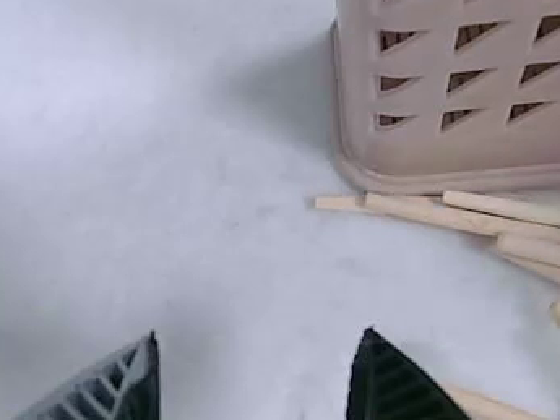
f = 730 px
Looking through the camera, point <67, 216> is about 22 centimetres away.
In camera coordinates, point <192, 106> has a depth of 23 centimetres.
The vector from point <67, 216> to point <538, 344> has a length of 13 centimetres.
Seen from the camera, point <538, 344> lies at a depth of 18 centimetres.
The camera is separated from point <208, 284> by 20 centimetres.
Point <247, 182> has a depth from the camera of 21 centimetres.
Along the camera's viewing axis, point <143, 107> is 23 centimetres out.
